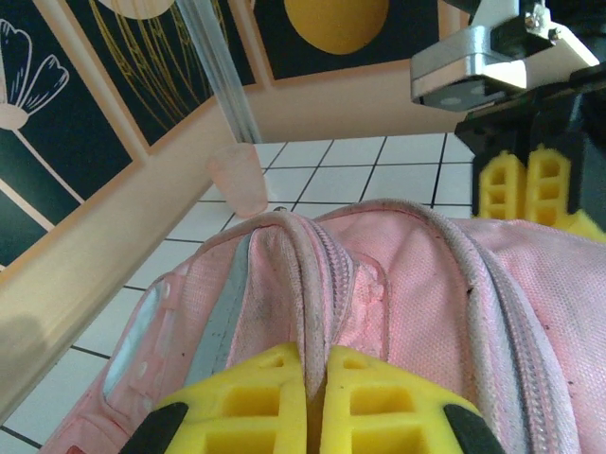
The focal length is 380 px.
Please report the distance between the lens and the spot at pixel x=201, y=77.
Roughly 723 millimeters
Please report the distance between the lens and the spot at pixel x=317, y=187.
Roughly 598 millimeters
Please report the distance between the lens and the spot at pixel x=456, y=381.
Roughly 84 millimeters
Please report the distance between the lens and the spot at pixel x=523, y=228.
Roughly 123 millimeters
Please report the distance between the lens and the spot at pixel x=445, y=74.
Roughly 173 millimeters
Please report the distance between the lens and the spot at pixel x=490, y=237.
Roughly 117 millimeters
